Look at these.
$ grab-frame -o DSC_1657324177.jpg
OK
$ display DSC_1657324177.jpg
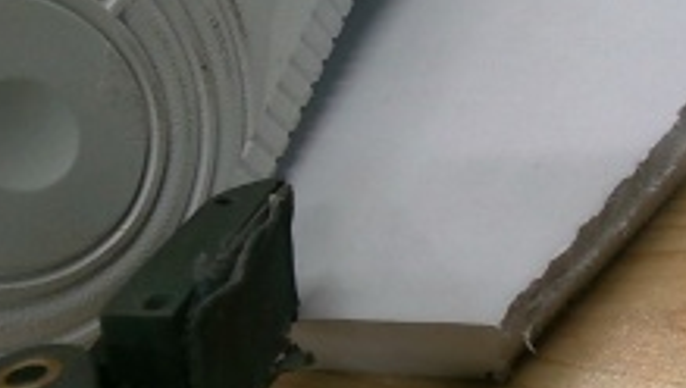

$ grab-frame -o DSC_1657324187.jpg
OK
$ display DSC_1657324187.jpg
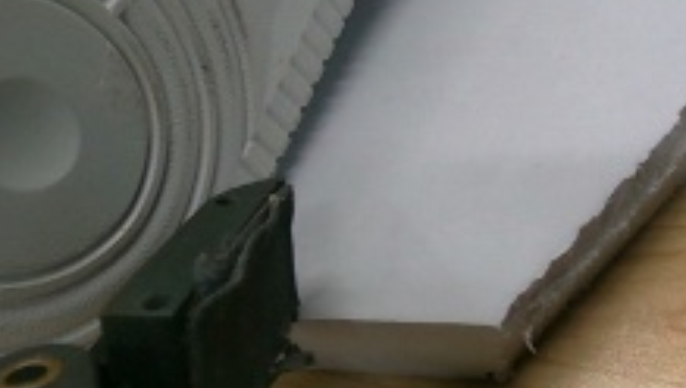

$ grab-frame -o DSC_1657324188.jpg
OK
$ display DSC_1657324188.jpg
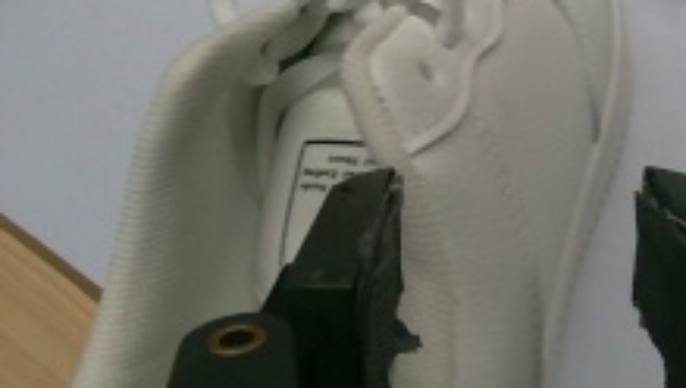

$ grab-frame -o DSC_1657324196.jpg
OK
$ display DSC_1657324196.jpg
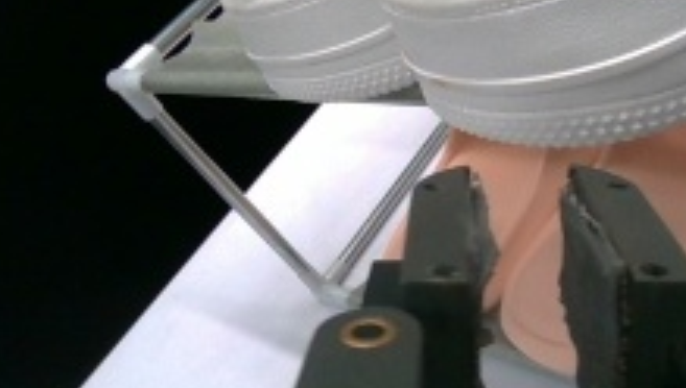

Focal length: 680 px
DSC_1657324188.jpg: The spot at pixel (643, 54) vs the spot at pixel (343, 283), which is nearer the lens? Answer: the spot at pixel (343, 283)
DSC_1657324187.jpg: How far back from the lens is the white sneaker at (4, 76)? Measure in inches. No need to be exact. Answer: about 3 inches
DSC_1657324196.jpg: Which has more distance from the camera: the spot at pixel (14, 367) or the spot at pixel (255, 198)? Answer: the spot at pixel (14, 367)
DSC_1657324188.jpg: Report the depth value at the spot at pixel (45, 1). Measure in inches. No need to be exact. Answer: about 14 inches
